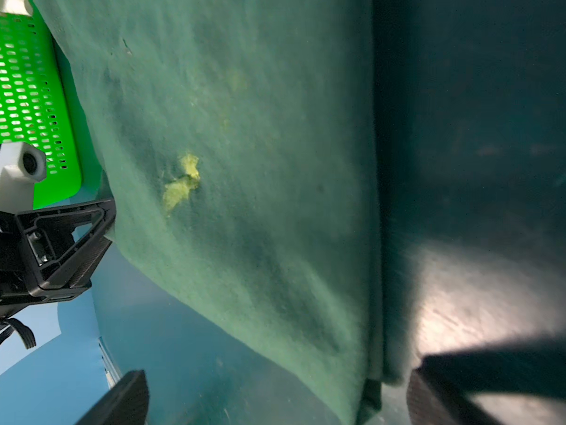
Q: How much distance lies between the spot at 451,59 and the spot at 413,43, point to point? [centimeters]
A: Approximately 0.9 centimetres.
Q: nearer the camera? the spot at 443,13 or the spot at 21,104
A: The spot at 443,13 is nearer.
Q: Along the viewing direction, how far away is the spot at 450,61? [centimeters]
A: It's roughly 6.8 centimetres from the lens.
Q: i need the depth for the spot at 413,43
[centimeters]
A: Roughly 7.2 centimetres from the viewpoint.
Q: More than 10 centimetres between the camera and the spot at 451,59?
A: no
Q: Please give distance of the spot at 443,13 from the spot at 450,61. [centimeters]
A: That's roughly 0.9 centimetres.
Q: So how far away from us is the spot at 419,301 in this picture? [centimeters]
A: Roughly 8.7 centimetres from the viewpoint.
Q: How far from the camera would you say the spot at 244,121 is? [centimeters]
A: Looks like 10.6 centimetres.
